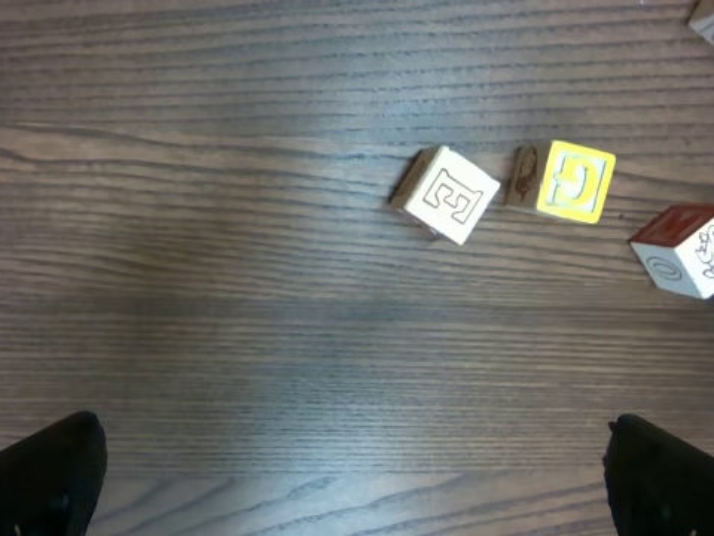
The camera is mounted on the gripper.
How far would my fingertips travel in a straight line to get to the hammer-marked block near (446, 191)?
126 mm
